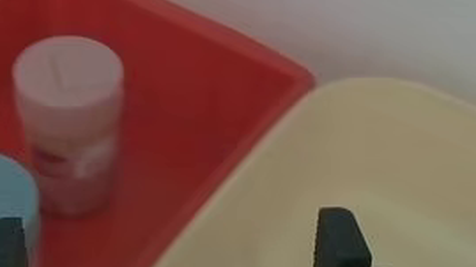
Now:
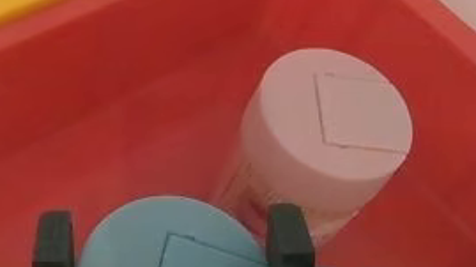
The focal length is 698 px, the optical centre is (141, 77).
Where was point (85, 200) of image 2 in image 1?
out of view
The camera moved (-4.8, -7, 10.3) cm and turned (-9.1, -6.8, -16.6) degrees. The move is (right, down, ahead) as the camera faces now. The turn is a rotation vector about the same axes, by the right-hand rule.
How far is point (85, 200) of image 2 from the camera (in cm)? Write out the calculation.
Match in image 1: out of view, so can't triangulate
Estimated depth ≈ 28.3 cm
